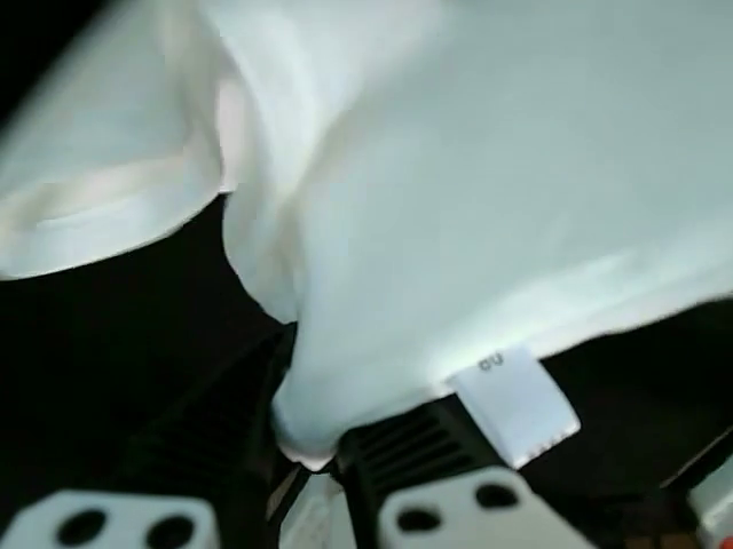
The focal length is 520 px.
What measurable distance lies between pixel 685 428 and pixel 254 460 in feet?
0.70

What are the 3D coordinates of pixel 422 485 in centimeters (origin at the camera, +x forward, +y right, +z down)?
(7.8, 1.0, 3.3)

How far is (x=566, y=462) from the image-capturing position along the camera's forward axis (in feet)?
0.77

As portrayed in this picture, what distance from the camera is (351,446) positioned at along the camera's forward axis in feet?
0.30

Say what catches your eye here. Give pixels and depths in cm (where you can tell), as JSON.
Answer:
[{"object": "white shirt", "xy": [459, 206], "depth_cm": 13.7}, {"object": "label", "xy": [515, 400]}]

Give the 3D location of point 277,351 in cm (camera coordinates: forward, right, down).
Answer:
(11.6, -1.7, 1.9)

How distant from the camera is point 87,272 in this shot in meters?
0.22

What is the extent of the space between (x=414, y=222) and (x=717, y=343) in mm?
157

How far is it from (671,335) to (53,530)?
219 millimetres

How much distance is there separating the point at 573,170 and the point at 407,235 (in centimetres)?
5.1

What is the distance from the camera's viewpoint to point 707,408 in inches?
8.70

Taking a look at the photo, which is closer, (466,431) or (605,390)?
(466,431)

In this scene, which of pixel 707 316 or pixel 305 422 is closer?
pixel 305 422

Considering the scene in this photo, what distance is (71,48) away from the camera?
0.579 ft

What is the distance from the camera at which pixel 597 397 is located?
222 mm

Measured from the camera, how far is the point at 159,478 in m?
0.08

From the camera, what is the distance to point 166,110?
0.528ft
